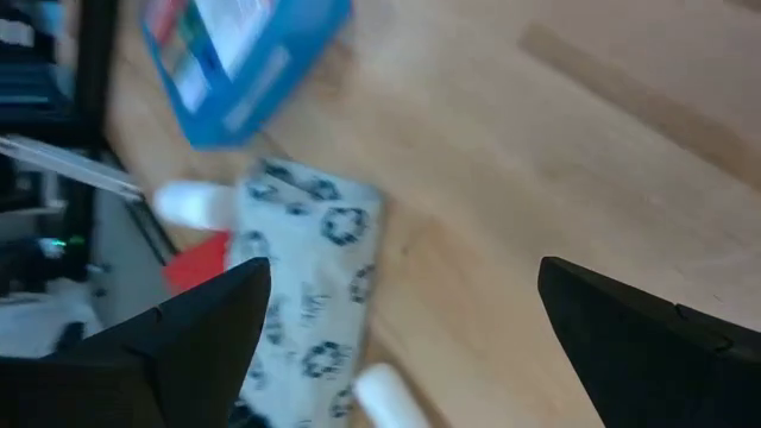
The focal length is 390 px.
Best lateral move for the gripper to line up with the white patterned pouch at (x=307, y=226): left.
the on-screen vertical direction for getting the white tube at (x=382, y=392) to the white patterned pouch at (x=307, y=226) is up
